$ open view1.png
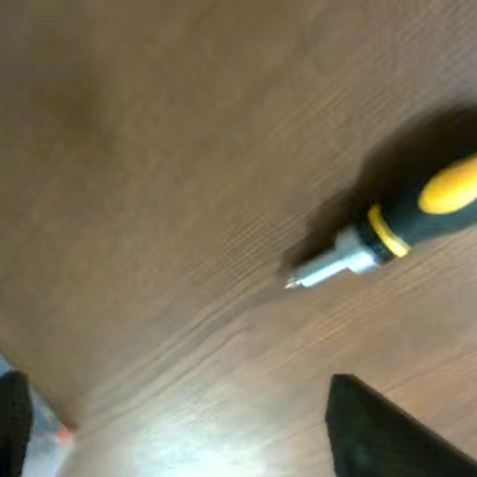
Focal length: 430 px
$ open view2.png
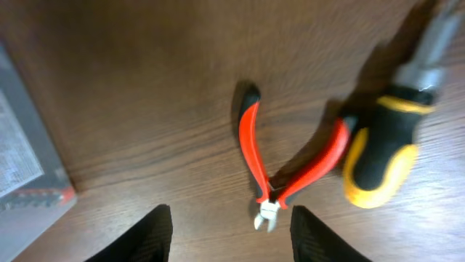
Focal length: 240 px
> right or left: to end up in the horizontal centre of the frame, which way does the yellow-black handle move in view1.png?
Left
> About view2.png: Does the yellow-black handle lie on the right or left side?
Right
